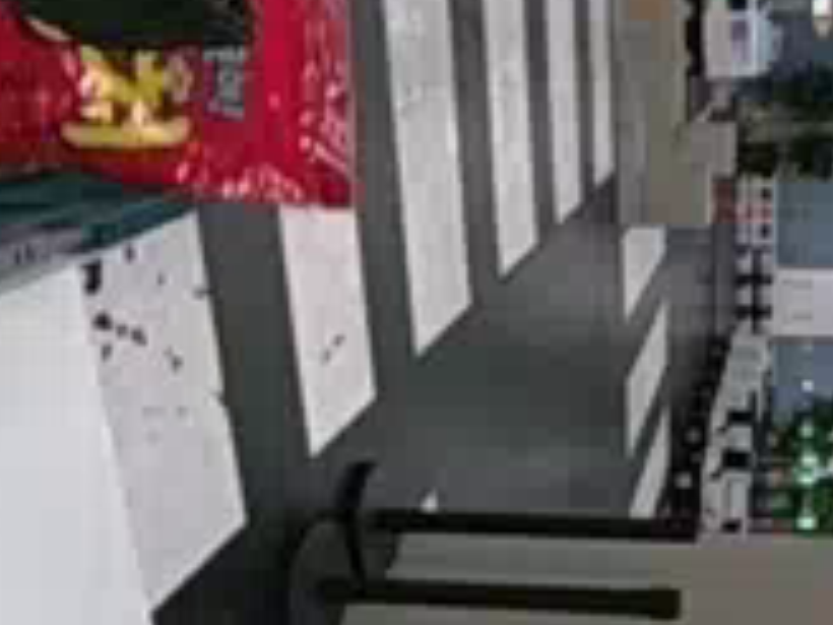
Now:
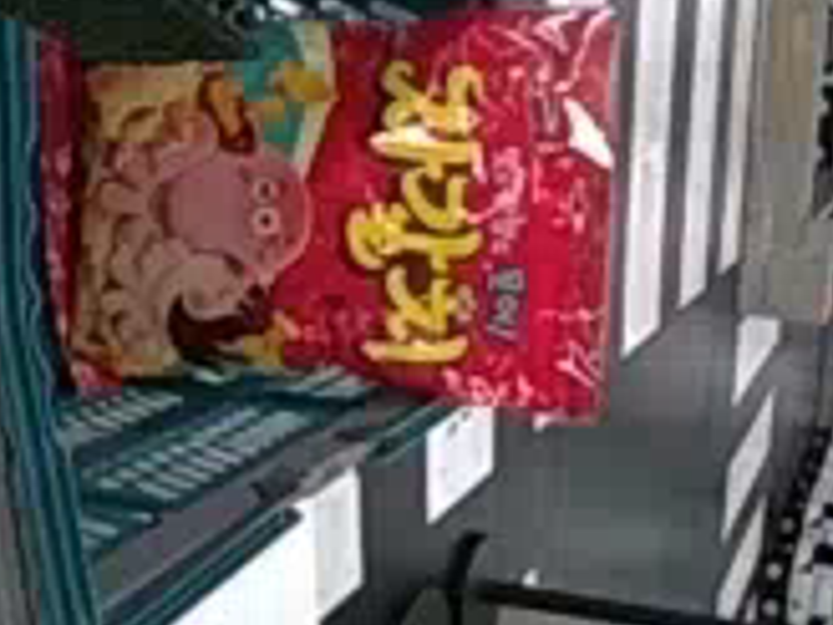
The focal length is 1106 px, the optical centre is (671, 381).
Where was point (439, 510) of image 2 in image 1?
[321, 443]
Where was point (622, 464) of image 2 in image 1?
[514, 384]
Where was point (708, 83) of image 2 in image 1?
out of view
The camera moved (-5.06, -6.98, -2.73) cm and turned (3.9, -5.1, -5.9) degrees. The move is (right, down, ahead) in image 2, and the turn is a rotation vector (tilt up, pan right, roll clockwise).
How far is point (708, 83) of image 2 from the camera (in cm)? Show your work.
In image 1: out of view, so can't triangulate
Depth ≈ 513.3 cm
